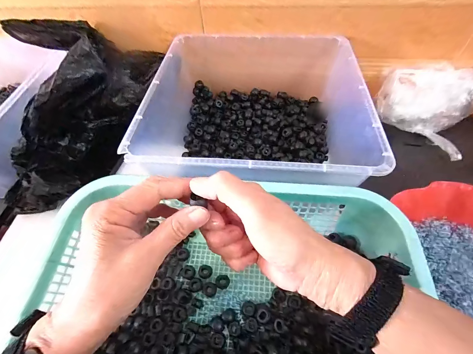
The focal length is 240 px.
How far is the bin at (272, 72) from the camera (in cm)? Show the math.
Endpoints: (116, 150), (393, 153)
Actual size ~ 44.3 cm
Size in pixels = sqrt((393 - 116)**2 + (153 - 150)**2) = 277 px
Distance from the camera = focal length * actual size / size in pixels = 240 * 44.3 / 277 = 38.4 cm
